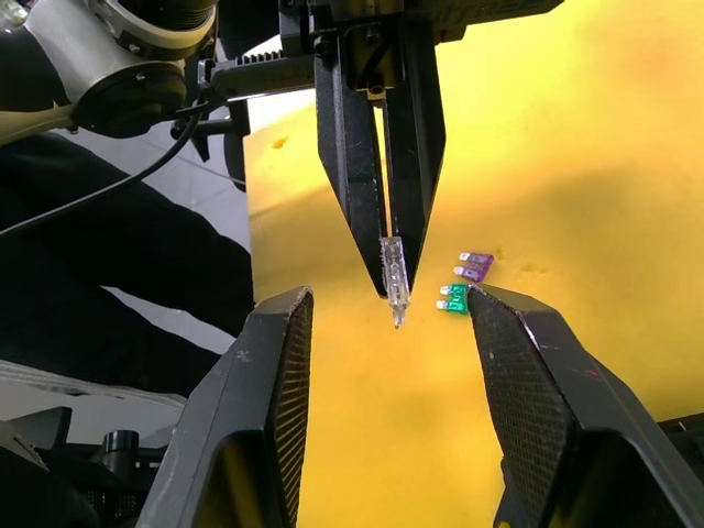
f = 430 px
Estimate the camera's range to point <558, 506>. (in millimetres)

about 64 mm

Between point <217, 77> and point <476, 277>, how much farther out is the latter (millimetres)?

about 95 mm

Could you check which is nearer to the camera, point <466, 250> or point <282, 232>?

point <466, 250>

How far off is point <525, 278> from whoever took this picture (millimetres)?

about 241 mm

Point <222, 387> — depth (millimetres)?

about 65 mm

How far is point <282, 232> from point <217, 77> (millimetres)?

about 194 mm

